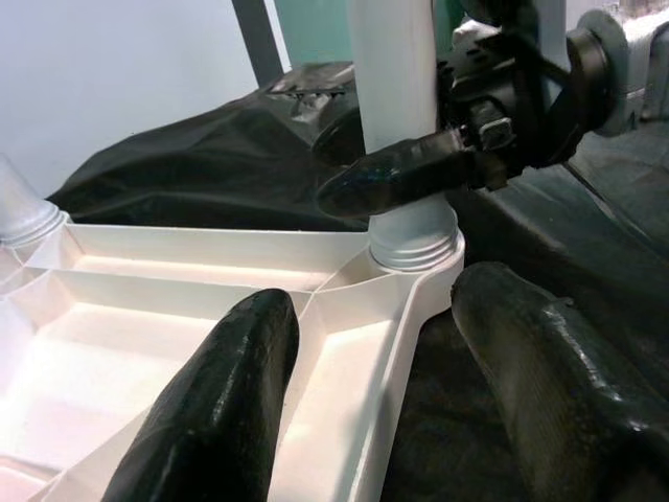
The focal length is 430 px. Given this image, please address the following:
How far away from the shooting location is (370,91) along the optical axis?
0.592 feet

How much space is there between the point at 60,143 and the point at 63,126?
0.92 inches

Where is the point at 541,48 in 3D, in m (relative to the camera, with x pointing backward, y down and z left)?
(-0.162, -0.078, -0.078)

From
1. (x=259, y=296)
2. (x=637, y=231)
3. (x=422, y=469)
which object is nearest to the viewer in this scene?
(x=259, y=296)

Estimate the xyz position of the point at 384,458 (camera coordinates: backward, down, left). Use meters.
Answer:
(-0.174, 0.085, -0.018)

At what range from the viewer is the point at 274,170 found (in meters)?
0.398

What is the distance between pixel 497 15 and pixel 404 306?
0.457 ft

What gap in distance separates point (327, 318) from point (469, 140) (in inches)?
4.51

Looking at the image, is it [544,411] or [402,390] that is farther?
[402,390]

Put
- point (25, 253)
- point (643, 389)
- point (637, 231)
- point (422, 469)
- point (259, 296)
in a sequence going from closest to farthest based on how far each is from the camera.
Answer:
point (643, 389) → point (259, 296) → point (422, 469) → point (637, 231) → point (25, 253)

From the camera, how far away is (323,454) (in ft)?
0.595

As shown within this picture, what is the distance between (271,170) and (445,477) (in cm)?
30.2

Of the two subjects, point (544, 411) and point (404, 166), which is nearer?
point (544, 411)

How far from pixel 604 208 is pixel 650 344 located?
105mm

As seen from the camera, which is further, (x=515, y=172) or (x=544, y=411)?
(x=515, y=172)

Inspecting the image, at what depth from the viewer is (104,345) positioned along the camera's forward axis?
28.2 centimetres

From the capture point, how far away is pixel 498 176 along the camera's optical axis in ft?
0.604

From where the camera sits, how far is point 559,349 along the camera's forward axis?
6.4cm

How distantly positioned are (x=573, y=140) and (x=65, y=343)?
331mm

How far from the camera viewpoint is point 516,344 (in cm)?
7.3

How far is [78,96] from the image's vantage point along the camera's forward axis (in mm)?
557

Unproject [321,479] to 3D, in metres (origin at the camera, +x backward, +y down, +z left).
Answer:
(-0.173, 0.094, 0.007)

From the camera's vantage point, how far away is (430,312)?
0.228m
